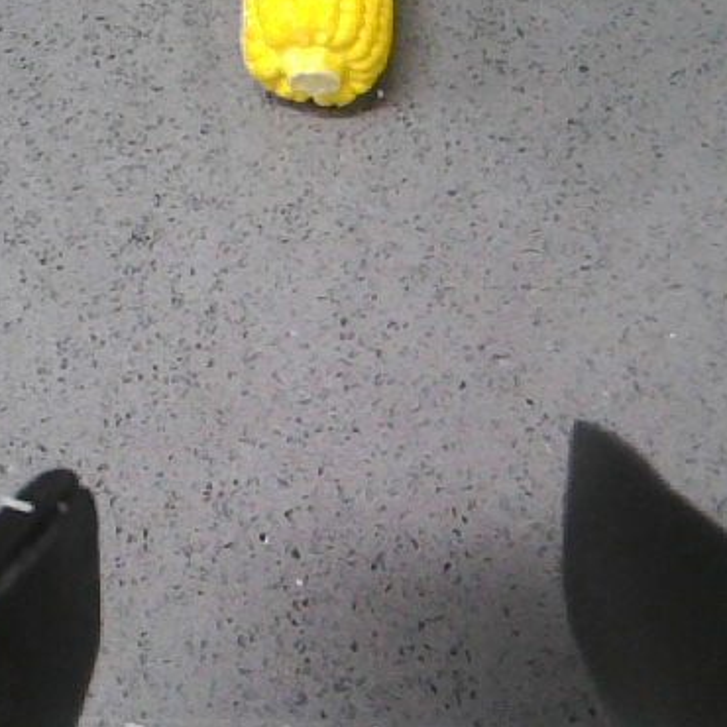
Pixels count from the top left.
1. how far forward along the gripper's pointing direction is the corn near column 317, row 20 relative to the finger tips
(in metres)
0.217
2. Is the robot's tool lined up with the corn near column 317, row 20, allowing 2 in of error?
Yes
